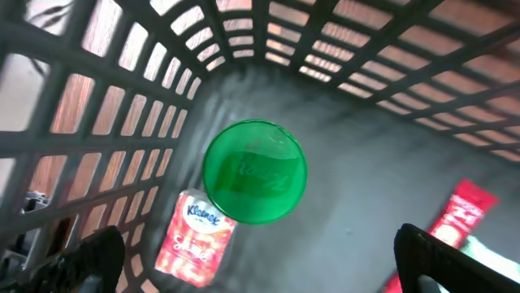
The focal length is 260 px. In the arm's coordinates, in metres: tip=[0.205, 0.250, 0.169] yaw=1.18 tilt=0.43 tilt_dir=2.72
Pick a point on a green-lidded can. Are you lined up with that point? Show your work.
Green-lidded can: pixel (255, 163)
Where the gripper would land: (257, 200)
Offset right in the picture ≈ -0.002 m
Offset up in the picture ≈ 0.022 m
Picture right, in the arm's axes = (cos(yaw), sin(yaw)) = (cos(1.18), sin(1.18)) = (0.381, 0.925)
Picture up, in the arm's axes = (-sin(yaw), cos(yaw)) = (-0.925, 0.381)
Move = offset right × picture right + offset up × picture up = -0.002 × (0.381, 0.925) + 0.022 × (-0.925, 0.381) = (-0.021, 0.007) m
Goal = tip + move = (0.205, 0.250) + (-0.021, 0.007) = (0.184, 0.257) m
Length of the move = √((-0.021)² + 0.007²) = 0.022 m
Lined up (within 0.02 m)? 0.022 ≥ 0.02, so no
